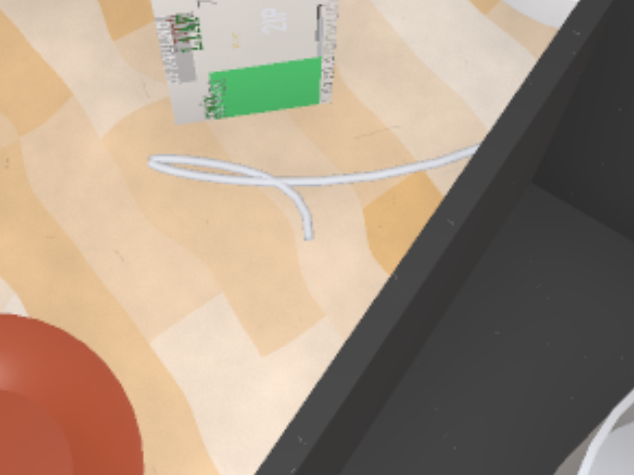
Please verify whether the lens is less than 100 cm from the spot at (x=559, y=419). Yes or no? yes
Please verify whether the lens is less than 100 cm from the spot at (x=550, y=289). Yes or no? yes
Please verify whether the lens is less than 38 cm from the spot at (x=48, y=341). Yes or no? no
Please verify whether the lens is less than 30 cm from the spot at (x=3, y=356). Yes or no? no
Please verify whether the lens is less than 60 cm from the spot at (x=569, y=447). Yes or no? yes
Please verify whether the lens is less than 70 cm from the spot at (x=185, y=83). Yes or no? yes
In this picture, how far from the camera is the spot at (x=617, y=35) (centimetres)? 41.8 cm
